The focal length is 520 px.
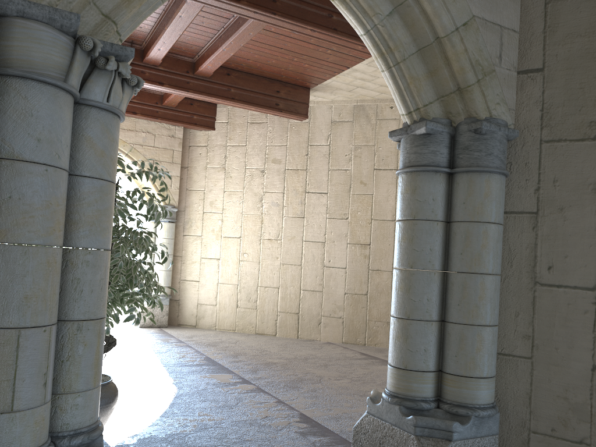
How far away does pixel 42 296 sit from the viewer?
1480mm

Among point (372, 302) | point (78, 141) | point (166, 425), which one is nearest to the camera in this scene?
point (78, 141)

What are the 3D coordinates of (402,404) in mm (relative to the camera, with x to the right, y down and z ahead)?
(478, 718, 2361)

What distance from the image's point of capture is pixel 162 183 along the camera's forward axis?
125 inches

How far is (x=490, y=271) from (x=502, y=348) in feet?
1.38

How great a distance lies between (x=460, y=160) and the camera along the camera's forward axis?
238cm

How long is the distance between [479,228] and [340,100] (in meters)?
5.22

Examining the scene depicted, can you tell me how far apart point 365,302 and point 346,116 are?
101 inches

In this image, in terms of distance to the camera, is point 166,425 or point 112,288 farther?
point 166,425

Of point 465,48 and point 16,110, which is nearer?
point 16,110

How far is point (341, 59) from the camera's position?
5.72m

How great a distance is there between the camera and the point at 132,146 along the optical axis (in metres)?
7.23

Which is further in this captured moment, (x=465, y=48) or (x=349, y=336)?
(x=349, y=336)

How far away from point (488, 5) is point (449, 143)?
64cm

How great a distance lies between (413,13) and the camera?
7.38 ft

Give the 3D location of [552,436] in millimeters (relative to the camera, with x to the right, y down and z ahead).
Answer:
(1152, 857, 2334)

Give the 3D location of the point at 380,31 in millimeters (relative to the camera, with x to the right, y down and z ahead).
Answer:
(368, -961, 2289)

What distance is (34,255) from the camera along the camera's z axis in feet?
4.77

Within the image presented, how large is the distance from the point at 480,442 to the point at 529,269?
823 millimetres

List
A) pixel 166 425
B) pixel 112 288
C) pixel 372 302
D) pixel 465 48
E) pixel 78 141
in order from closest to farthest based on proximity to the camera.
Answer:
pixel 78 141, pixel 465 48, pixel 112 288, pixel 166 425, pixel 372 302

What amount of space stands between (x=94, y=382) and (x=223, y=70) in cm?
513

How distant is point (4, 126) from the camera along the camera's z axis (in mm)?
1415

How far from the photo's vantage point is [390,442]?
94.6 inches
